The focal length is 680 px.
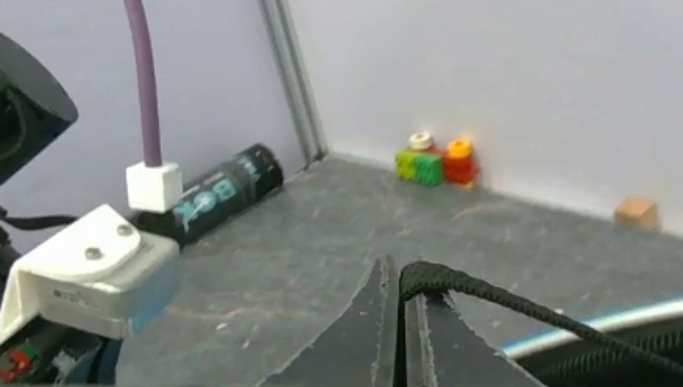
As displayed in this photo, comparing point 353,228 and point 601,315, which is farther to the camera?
point 353,228

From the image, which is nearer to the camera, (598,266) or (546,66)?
(598,266)

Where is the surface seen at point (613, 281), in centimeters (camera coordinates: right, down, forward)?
(24.5, 7.9, 58.3)

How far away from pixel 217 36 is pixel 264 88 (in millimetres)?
102

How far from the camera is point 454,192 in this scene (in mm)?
796

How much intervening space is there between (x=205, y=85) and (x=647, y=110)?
56.0 cm

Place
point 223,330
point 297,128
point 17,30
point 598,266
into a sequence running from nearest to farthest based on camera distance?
point 598,266
point 223,330
point 17,30
point 297,128

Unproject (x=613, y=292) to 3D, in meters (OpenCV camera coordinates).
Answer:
(0.240, 0.087, 0.572)

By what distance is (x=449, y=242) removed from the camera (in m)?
0.707

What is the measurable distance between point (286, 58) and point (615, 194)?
50.2cm

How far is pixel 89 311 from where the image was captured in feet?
0.877

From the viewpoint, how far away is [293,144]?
1030 mm

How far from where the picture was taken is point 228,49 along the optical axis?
0.925 metres

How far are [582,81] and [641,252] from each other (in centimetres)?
17.8

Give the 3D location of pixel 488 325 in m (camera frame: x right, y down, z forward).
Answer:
(0.129, 0.115, 0.577)

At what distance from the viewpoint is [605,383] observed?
0.179 meters

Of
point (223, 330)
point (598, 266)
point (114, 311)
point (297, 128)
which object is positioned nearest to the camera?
point (114, 311)

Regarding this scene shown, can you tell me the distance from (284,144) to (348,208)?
9.08 inches

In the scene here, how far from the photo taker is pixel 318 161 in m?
0.981

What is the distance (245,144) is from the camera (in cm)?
97.4

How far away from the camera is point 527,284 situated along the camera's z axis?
611 millimetres

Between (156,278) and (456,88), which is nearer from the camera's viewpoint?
(156,278)

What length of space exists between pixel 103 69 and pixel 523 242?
20.75 inches
